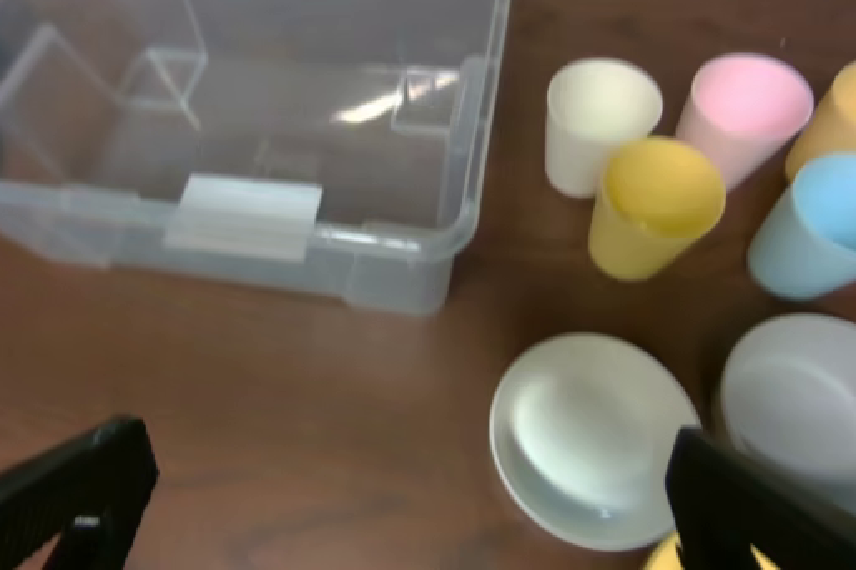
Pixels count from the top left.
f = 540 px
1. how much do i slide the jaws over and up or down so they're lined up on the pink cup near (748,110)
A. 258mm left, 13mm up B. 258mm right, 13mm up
B.
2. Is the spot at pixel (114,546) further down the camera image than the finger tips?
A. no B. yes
B.
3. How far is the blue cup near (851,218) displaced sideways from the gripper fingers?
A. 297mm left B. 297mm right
B.
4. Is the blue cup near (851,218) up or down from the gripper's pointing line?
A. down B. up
A.
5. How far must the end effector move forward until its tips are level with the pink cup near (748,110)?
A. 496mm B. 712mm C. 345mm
C.
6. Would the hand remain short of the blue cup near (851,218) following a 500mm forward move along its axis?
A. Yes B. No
B.
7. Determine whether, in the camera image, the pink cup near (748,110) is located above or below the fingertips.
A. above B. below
A.
